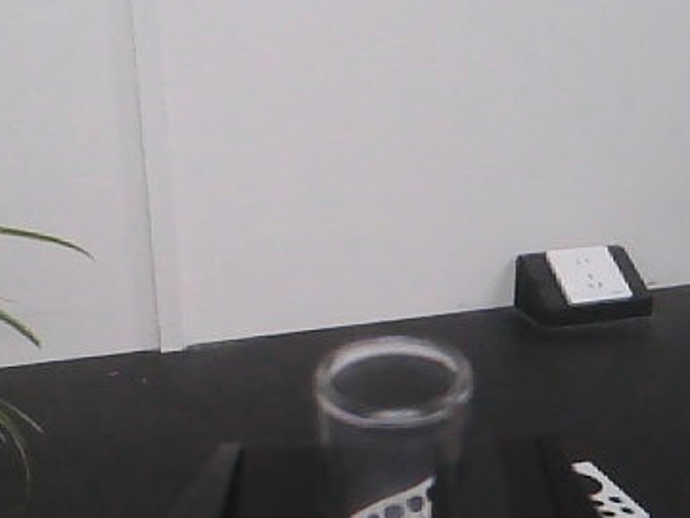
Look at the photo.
What's the z-distance of the spot at column 81, row 85 from the camera in metres?
Answer: about 0.981 metres
what is distance of the spot at column 585, row 171 to the camera
Answer in metres.
Answer: about 1.176 metres
What is the depth value of the spot at column 209, row 208 in metres?
Answer: about 1.053 metres
